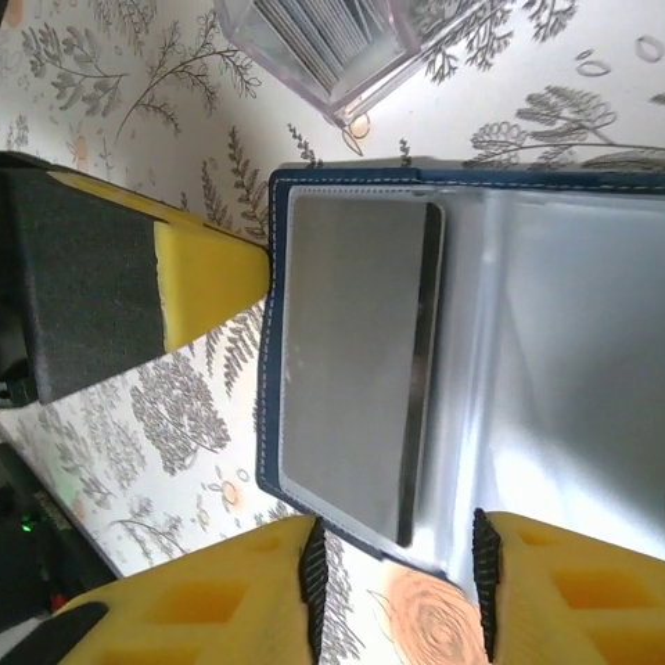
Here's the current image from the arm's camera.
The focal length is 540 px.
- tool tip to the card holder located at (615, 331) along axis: 3 cm
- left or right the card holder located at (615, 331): right
